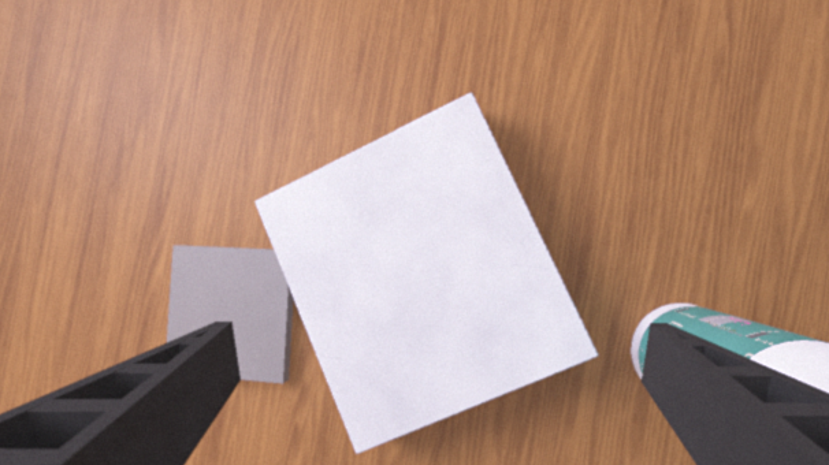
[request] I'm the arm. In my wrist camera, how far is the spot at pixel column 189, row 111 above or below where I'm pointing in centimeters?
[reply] 6.2 up
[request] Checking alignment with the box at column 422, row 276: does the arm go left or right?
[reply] left
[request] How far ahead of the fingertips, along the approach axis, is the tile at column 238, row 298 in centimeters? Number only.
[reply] 21.0
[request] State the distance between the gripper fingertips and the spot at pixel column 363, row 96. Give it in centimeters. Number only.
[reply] 27.5
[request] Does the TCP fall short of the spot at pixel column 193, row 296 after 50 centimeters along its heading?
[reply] no
